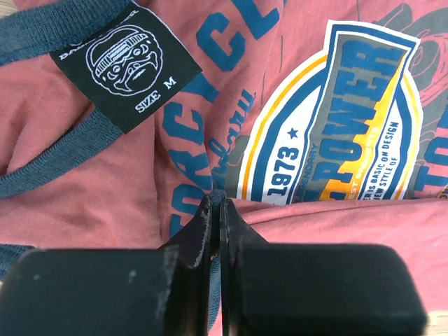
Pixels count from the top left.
Lining my fingers up with the dark navy strap edging seen at [39, 31] takes a sideways move of 6.3 centimetres to the left.
The approach-axis offset between the TCP and the dark navy strap edging seen at [39, 31] is 2.0 centimetres.
